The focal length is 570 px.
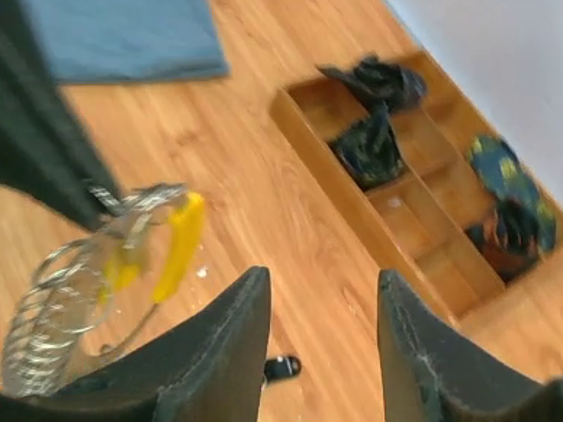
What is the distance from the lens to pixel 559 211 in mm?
704

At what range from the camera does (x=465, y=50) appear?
0.83 meters

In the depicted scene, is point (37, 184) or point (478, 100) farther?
point (478, 100)

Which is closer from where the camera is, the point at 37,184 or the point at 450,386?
the point at 450,386

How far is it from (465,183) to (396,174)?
0.418 feet

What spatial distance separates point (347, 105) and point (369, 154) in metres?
0.11

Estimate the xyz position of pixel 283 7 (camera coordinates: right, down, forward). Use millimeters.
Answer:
(4, -300, 835)

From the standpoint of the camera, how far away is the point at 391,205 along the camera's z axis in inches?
26.84

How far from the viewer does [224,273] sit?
57.9cm

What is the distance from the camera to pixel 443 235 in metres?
0.66

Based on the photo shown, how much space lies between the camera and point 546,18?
2.323ft

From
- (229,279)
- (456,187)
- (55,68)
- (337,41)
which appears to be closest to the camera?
(229,279)

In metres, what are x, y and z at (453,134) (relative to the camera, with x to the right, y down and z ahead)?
(0.241, -0.108, 0.770)

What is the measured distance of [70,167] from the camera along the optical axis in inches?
7.01

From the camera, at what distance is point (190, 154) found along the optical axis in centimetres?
64.6

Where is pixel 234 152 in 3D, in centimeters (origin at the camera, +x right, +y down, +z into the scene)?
(-5.3, -6.7, 66.4)

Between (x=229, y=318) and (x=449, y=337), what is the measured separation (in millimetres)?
40

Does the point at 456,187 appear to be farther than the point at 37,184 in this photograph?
Yes

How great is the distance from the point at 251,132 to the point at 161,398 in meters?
0.63

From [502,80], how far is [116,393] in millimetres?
825

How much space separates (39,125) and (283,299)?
430 mm

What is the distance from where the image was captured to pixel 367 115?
0.69 metres

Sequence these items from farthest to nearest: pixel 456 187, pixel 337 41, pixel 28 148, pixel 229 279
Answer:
pixel 337 41 → pixel 456 187 → pixel 229 279 → pixel 28 148
